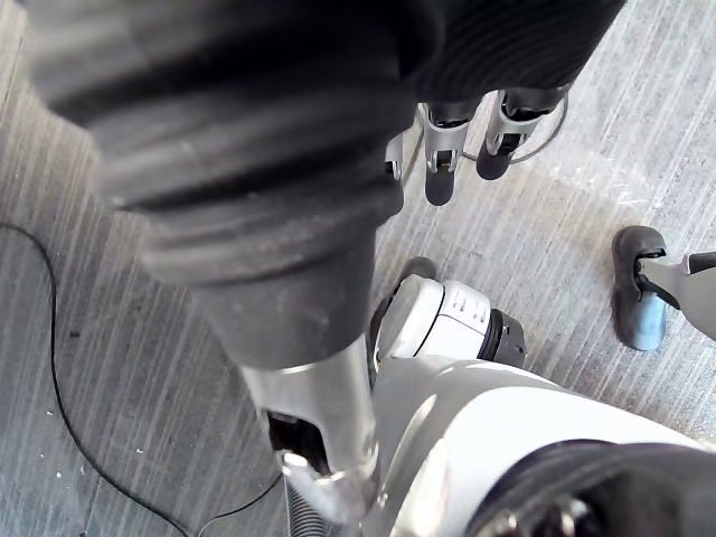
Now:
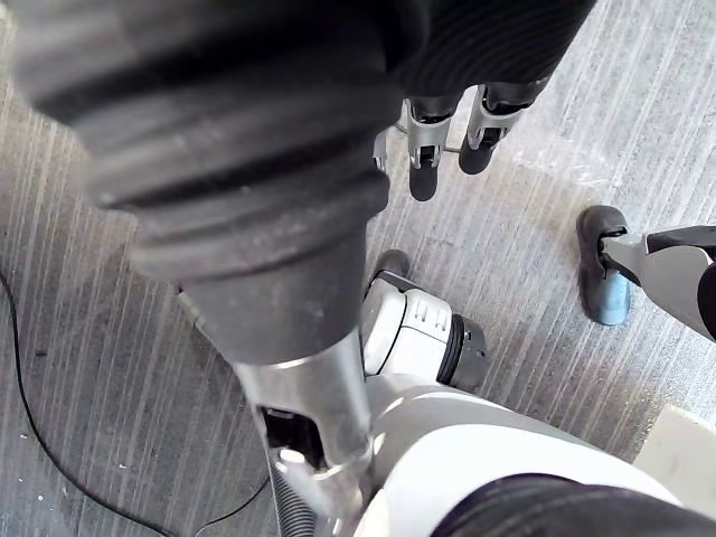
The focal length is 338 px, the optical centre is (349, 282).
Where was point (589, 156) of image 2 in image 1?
[628, 175]
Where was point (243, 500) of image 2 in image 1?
[252, 497]
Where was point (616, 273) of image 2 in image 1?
[653, 296]
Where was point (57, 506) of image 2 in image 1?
[73, 484]
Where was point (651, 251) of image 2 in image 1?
[694, 271]
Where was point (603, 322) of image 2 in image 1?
[636, 347]
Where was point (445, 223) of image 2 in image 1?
[476, 234]
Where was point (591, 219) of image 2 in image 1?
[628, 239]
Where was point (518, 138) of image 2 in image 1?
[555, 153]
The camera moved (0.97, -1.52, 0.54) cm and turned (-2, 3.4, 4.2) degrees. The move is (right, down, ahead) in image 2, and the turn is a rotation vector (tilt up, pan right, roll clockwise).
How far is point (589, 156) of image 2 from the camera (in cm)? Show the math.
In image 1: (628, 175)
Lens distortion: small
Without the rotation = (628, 175) rotated by (2, -3.4, -4.2) degrees = (590, 148)
Parallax in y = 148 - 156 = -8 px, too small to triangulate
Depth ≈ 56.0 cm
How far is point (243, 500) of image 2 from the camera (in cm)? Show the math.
In image 1: (252, 497)
Lens distortion: small
Without the rotation = (252, 497) rotated by (2, -3.4, -4.2) degrees = (248, 491)
Parallax in y = 491 - 500 = -9 px, too small to triangulate
Depth ≈ 69.1 cm
